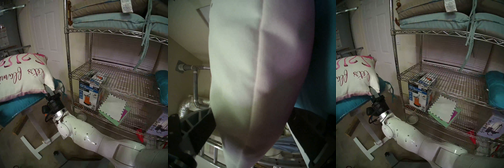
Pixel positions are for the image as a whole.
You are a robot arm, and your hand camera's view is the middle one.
### Find the depth of the spot at pixel <281, 149>. Round it.
Maybe 1.0 m.

### Calculate the distance from the spot at pixel <206, 70> to the spot at pixel <200, 86>. Round it.
0.5 m or so.

### What distance separates the spot at pixel <189, 32> from the camera? Round it.
Roughly 1.3 m.

### Give me the range from the camera to the spot at pixel <200, 86>. Round it.
I'd say 2.4 m.

### Please verify whether the lens is less than 1 m from the spot at pixel <203, 62>.
No.

### What's the distance from my viewpoint to the spot at pixel <206, 70>? Round it.
About 2.5 m.

